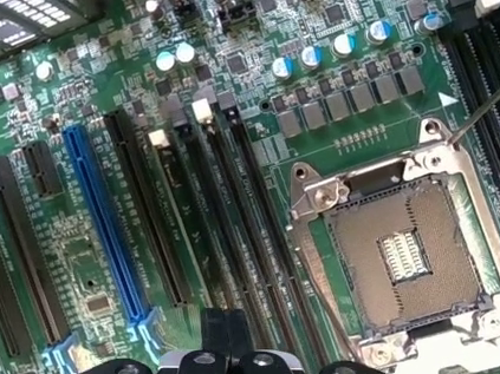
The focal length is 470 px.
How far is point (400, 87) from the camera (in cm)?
19.3
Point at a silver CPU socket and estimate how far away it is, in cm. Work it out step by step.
Location: (411, 254)
Edge pixels: (370, 165), (447, 369)
Size in the image = √((447 − 370)² + (369 − 165)²) = 218 px
Actual size ≈ 8.7 cm
Depth = focal length × actual size / size in the image = 470 × 8.7 / 218 = 18.8 cm
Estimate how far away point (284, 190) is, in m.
0.203
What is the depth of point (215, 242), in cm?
20.5
